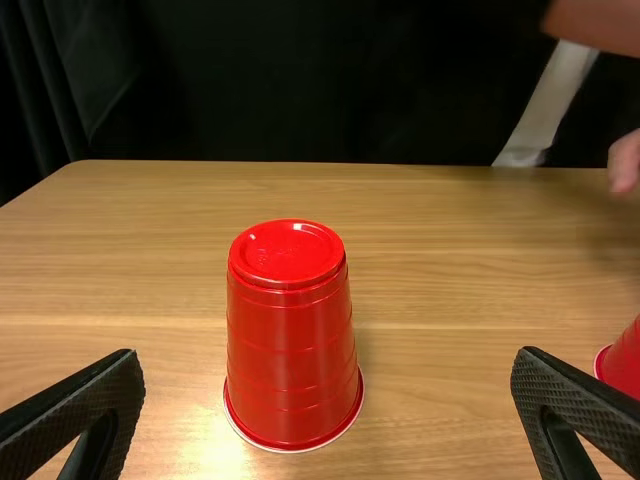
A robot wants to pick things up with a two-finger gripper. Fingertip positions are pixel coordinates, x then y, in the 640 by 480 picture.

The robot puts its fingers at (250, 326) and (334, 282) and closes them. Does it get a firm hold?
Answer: No

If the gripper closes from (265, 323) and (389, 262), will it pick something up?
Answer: No

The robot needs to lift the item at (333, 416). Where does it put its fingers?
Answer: [[208, 308], [368, 299]]

